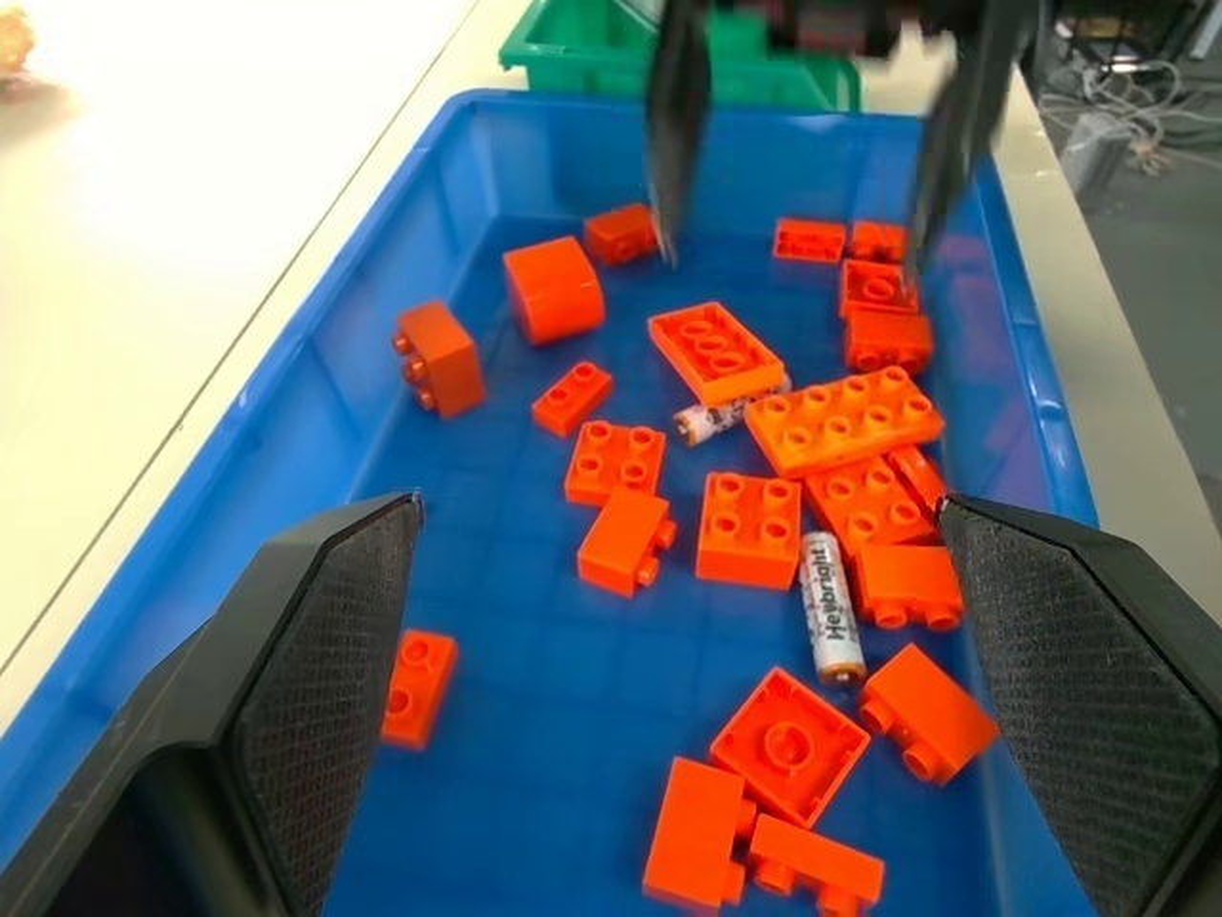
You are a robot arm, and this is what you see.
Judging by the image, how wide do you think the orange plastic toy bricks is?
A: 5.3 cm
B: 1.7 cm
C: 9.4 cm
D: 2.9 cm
D
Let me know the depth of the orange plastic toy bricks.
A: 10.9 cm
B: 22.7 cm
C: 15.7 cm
B
